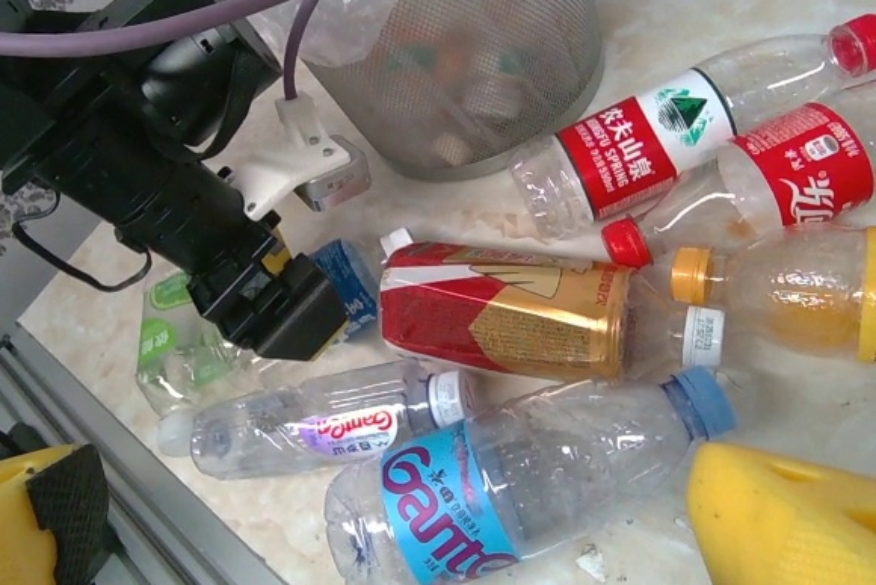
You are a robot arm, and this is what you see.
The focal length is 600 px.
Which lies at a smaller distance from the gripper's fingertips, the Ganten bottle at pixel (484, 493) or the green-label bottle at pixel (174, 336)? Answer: the Ganten bottle
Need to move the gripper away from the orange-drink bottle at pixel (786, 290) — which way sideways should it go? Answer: left
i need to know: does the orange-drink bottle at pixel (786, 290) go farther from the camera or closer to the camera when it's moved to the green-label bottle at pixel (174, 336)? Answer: farther
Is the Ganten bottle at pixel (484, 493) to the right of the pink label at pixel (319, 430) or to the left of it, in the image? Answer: right
